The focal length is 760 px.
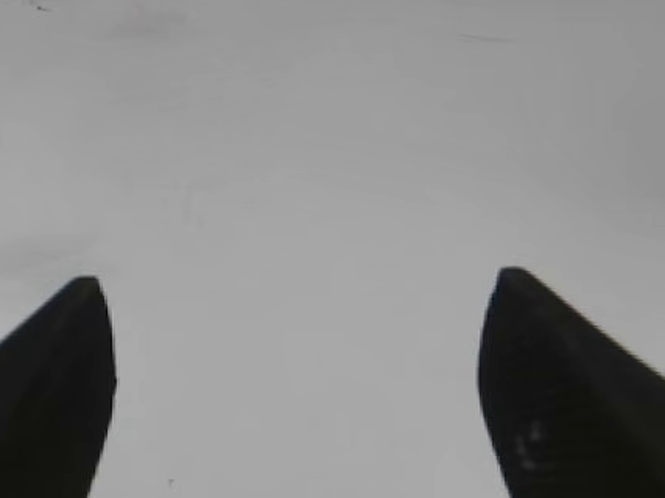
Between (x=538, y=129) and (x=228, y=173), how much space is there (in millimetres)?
165

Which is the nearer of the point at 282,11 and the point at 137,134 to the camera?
the point at 137,134

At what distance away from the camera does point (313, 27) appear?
0.419 metres

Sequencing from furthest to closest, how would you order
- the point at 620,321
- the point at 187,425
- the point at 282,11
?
1. the point at 282,11
2. the point at 620,321
3. the point at 187,425

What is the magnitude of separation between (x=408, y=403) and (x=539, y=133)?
6.58 inches

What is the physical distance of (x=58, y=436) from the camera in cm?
9.7

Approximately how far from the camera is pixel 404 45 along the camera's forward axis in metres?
0.421

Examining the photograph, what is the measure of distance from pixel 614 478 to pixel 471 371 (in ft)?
0.819

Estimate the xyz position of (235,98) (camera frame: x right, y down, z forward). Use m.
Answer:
(-0.050, -0.077, 0.386)

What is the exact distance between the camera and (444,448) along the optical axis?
1.019 feet

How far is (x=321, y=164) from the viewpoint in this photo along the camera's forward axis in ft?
1.220

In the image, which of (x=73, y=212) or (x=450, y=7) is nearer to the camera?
(x=73, y=212)

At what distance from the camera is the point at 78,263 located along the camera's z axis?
32.9 cm

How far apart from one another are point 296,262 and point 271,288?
17mm

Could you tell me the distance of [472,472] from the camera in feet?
1.009

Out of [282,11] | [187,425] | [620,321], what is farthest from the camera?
[282,11]

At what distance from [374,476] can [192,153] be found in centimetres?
16.9

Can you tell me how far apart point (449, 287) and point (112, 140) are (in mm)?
173

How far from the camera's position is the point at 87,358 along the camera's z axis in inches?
4.21

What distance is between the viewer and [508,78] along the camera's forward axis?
41.8cm

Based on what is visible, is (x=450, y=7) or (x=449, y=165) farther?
(x=450, y=7)

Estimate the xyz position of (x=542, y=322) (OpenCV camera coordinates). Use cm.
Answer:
(2.7, 0.9, 10.2)

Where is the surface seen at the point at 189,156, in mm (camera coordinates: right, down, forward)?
(-69, -45, 364)
